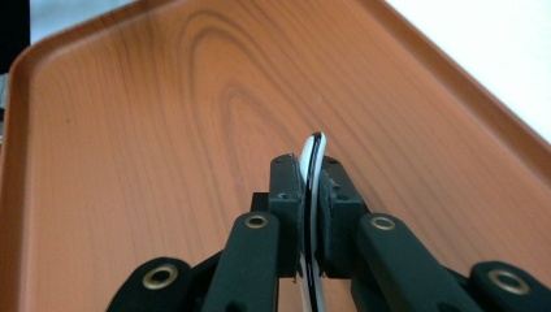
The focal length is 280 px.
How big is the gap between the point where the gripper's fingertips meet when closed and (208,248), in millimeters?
65

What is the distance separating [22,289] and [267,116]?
16.0cm

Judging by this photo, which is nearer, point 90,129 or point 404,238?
point 404,238

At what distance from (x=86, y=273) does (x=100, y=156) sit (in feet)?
0.24

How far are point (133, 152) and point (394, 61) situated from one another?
174 mm

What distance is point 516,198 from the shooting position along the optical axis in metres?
0.13

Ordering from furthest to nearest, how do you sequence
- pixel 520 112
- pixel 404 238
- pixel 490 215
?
pixel 520 112
pixel 490 215
pixel 404 238

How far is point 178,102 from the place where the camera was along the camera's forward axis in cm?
19.2

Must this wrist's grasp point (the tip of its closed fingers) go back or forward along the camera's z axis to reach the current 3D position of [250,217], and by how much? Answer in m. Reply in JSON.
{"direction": "back", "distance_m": 0.042}

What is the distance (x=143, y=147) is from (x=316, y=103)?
0.368ft

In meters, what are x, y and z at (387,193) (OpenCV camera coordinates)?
(0.056, 0.018, 0.139)

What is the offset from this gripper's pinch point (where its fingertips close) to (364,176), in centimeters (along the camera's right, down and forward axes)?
(3.7, 0.4, 3.3)

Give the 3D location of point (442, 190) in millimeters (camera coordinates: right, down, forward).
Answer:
(81, 17, 135)

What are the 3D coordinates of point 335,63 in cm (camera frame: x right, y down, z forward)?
(4.0, -6.0, 18.4)

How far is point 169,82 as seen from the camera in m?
0.20

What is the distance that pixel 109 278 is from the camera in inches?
5.62

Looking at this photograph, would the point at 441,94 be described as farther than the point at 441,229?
Yes

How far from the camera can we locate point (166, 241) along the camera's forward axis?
0.483ft

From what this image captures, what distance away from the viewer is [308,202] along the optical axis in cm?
8.5

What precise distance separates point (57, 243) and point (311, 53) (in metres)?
0.19

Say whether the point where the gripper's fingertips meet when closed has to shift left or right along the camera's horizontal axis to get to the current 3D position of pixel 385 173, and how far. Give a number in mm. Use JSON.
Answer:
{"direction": "right", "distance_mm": 48}

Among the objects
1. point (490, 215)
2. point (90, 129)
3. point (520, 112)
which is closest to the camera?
point (490, 215)

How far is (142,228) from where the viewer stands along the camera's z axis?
15.3cm

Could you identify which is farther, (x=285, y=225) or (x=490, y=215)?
(x=490, y=215)

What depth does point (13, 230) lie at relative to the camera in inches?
6.32

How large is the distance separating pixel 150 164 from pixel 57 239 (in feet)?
0.21

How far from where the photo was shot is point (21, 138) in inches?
7.64
